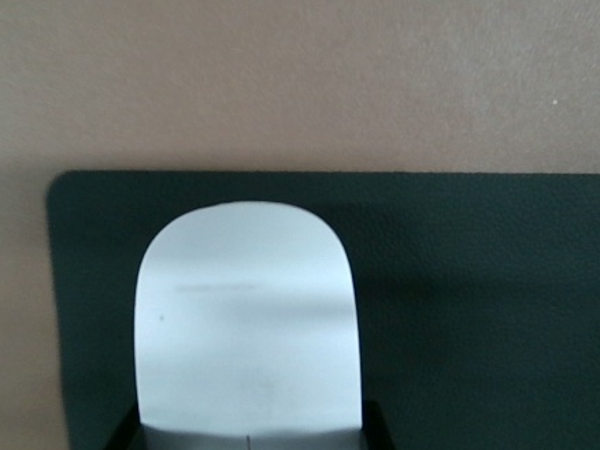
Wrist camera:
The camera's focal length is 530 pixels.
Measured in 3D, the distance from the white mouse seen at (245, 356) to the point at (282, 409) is 1.8 centimetres.
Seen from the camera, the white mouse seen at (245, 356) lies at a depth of 14.1 centimetres.
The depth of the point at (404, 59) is 16.2 centimetres.
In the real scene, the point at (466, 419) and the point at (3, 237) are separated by 17.2 centimetres, point to point.
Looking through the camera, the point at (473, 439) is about 18.3 centimetres away.
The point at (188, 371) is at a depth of 14.1 centimetres.
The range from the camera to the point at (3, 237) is 18.2 centimetres.
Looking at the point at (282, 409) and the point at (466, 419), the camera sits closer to the point at (282, 409).
